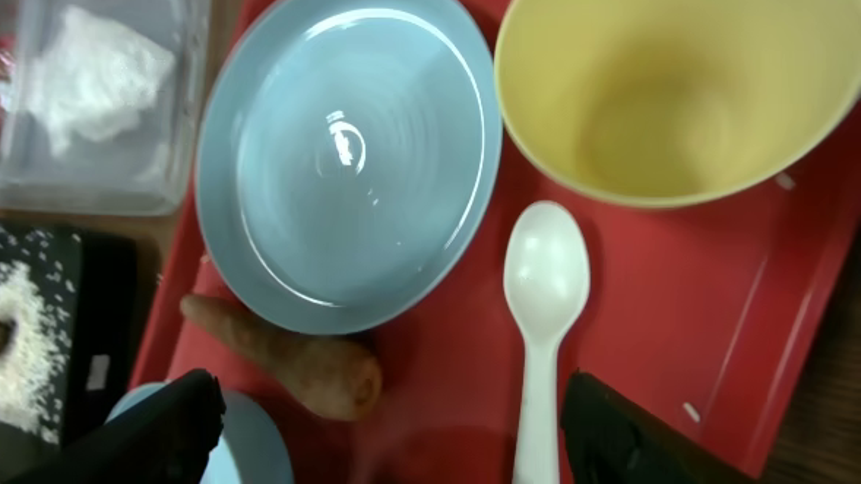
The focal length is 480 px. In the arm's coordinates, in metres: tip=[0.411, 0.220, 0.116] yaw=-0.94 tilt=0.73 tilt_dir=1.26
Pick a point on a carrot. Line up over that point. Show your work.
Carrot: pixel (293, 353)
Where the gripper would land: (517, 341)
Error right in the picture ≈ -0.099 m
Error up in the picture ≈ -0.009 m
Picture right, in the arm's axes = (cos(yaw), sin(yaw)) = (cos(-0.94), sin(-0.94)) = (0.590, -0.808)
Picture up, in the arm's axes = (-sin(yaw), cos(yaw)) = (0.808, 0.590)
Move = error right × picture right + error up × picture up = -0.099 × (0.590, -0.808) + (-0.009) × (0.808, 0.590) = (-0.066, 0.075) m
Goal = tip + move = (0.411, 0.220) + (-0.066, 0.075) = (0.345, 0.295) m
Distance to move = √((-0.066)² + 0.075²) = 0.100 m
Lined up already (within 0.02 m)? 0.100 ≥ 0.02, so no
